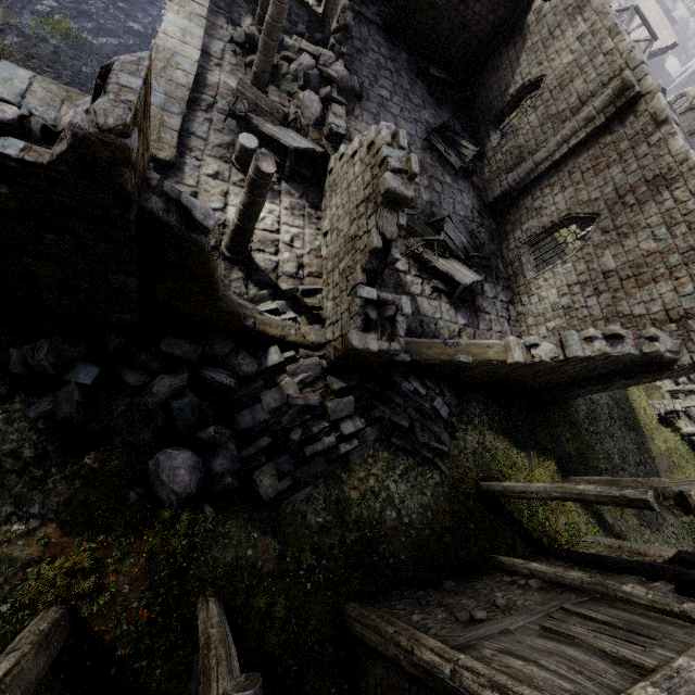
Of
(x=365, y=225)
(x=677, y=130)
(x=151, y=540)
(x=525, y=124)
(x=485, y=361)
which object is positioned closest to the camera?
(x=151, y=540)

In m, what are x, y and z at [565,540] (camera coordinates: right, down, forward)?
(7.37, 6.53, 11.77)

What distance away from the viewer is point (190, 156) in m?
10.6

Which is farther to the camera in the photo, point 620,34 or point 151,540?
point 620,34

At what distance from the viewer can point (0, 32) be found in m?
9.30

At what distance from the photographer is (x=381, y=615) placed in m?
6.79

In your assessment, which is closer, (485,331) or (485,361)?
(485,361)

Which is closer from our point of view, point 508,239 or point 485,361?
point 485,361

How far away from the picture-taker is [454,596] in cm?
805

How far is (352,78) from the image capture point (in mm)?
15141

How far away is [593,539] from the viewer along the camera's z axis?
1208 centimetres

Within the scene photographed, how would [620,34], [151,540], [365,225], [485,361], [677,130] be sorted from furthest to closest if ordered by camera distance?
[620,34]
[677,130]
[485,361]
[365,225]
[151,540]

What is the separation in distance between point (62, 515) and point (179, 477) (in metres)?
1.89

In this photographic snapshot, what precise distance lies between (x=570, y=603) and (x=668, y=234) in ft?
37.0

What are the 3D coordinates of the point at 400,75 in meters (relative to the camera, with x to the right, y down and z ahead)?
(2.77, -14.32, 18.30)

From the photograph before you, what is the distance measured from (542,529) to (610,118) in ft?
49.8

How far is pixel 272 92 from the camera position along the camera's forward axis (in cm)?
1313

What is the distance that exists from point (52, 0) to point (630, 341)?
20069mm

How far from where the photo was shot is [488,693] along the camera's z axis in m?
4.56

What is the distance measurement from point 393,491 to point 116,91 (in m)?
9.52

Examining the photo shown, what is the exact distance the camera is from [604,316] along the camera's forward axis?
12.5 metres

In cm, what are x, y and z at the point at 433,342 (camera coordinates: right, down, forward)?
(261, -15, 1050)

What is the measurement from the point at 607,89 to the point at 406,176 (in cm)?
1138
